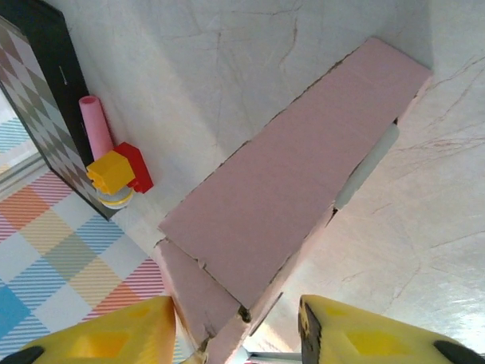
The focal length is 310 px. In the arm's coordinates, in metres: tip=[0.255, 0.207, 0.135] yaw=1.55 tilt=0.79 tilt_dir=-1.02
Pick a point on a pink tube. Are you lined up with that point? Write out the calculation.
Pink tube: pixel (101, 144)
Spot straight below the gripper: (397, 115)
Offset right in the image ≈ -0.304 m
Offset up in the image ≈ -0.160 m
Image right, in the arm's axes = (cos(yaw), sin(yaw)) = (cos(1.55), sin(1.55)) = (0.021, 1.000)
Image up, in the arm's axes = (-sin(yaw), cos(yaw)) = (-1.000, 0.021)
Move = offset right × image right + offset up × image up = -0.304 × (0.021, 1.000) + (-0.160) × (-1.000, 0.021) = (0.154, -0.307) m
Target = tip + move = (0.255, 0.207) + (0.154, -0.307) = (0.409, -0.100) m
Length of the move = √(0.154² + (-0.307)²) = 0.343 m
Lined up (within 0.02 m)? 0.343 ≥ 0.02, so no
